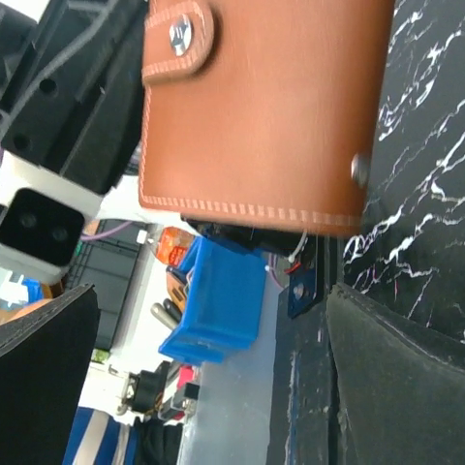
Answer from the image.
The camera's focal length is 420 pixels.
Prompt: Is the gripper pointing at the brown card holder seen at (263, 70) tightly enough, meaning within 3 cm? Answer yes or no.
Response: no

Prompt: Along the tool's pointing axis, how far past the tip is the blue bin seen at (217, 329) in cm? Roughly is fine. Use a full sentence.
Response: Ignoring sideways offset, the blue bin seen at (217, 329) is ahead of the fingertips along the gripper's pointing direction by 20 cm.

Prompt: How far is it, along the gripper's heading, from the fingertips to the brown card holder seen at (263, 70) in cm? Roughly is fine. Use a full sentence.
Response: The fingertips would come level with the brown card holder seen at (263, 70) after a forward move of 2 cm.

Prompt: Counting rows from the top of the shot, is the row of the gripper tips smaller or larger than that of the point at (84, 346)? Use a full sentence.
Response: The row number is smaller for the gripper tips.

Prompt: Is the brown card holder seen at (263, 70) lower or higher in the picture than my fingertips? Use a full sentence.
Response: The brown card holder seen at (263, 70) is higher in the picture.

